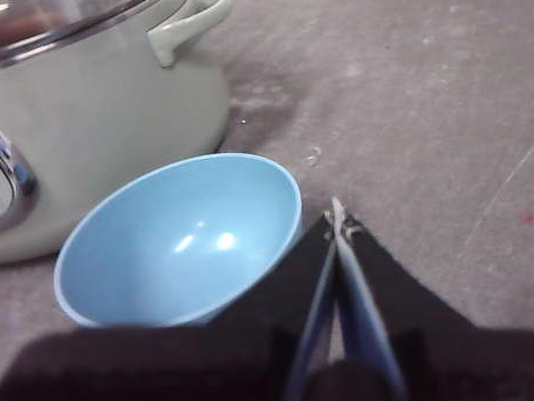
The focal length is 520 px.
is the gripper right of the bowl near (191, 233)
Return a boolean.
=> true
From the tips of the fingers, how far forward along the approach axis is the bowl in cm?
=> The forward distance from the fingertips along the tool axis to the bowl is 14.4 centimeters.
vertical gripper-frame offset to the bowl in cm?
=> The end-effector-frame vertical offset from the gripper line to the bowl comes out to 9.5 centimeters down.
